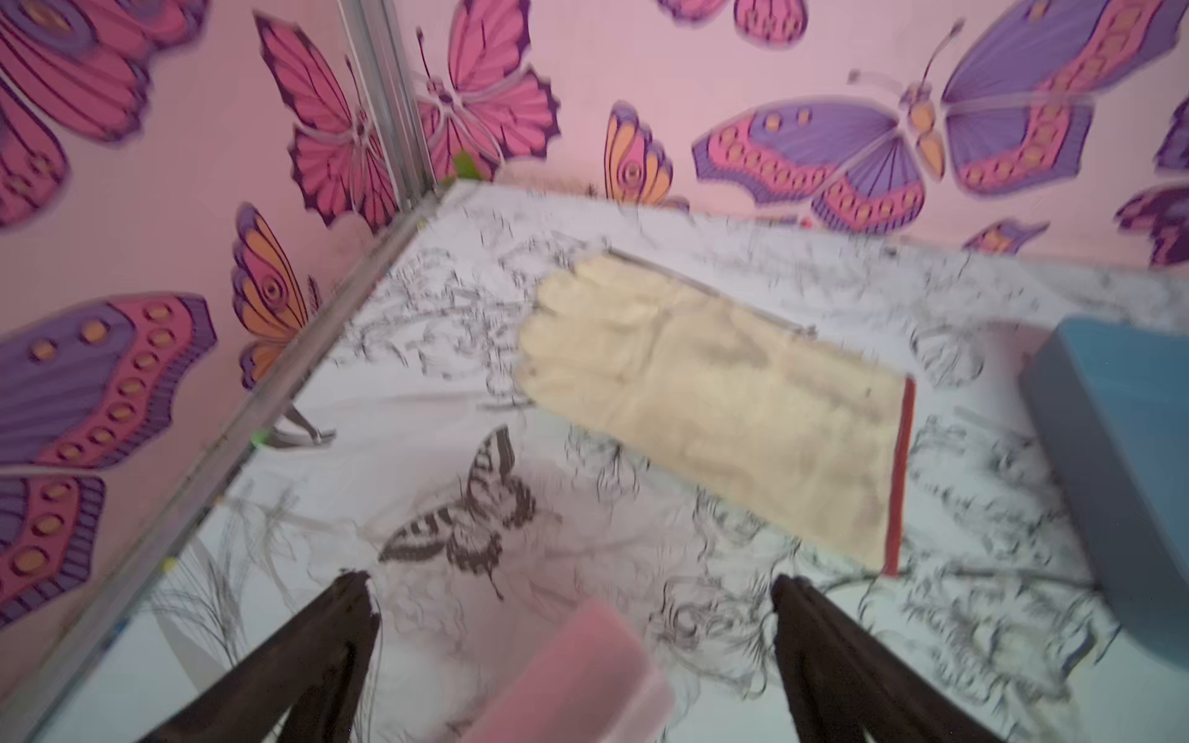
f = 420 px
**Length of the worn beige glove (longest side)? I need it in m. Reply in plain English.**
Somewhere around 0.235 metres.

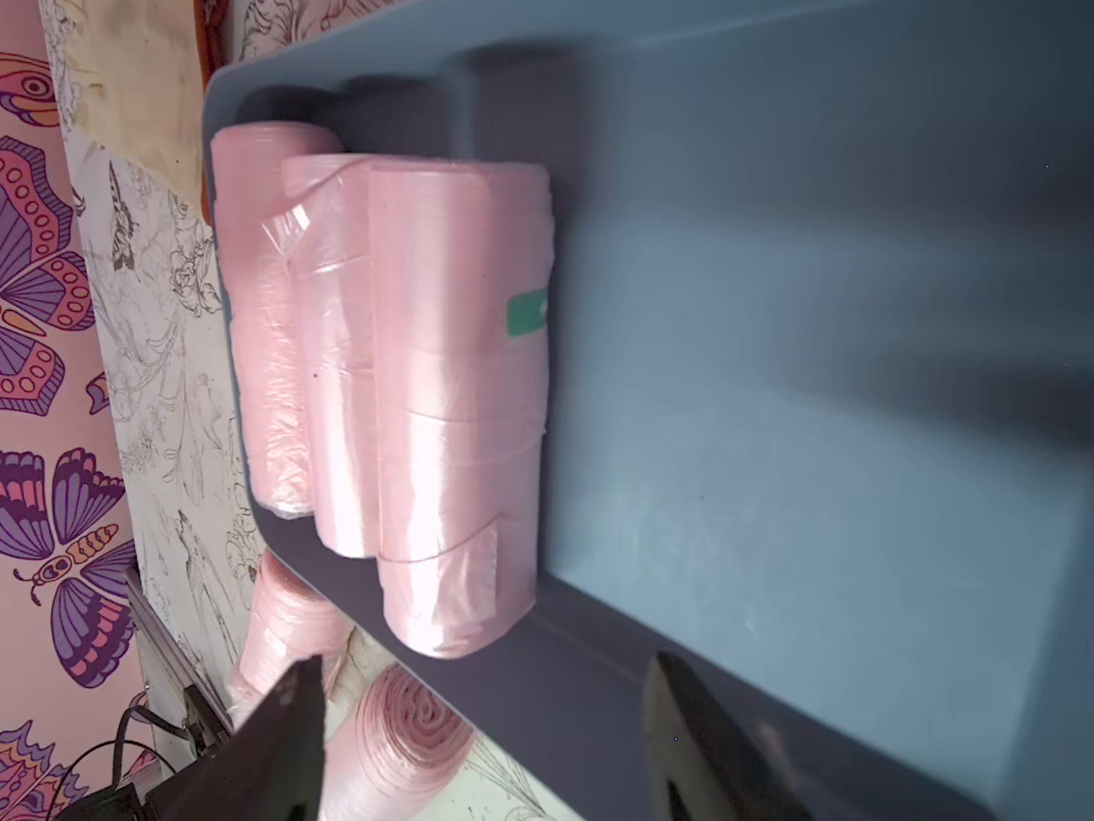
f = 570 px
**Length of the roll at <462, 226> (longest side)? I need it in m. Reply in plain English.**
Somewhere around 0.126 metres.

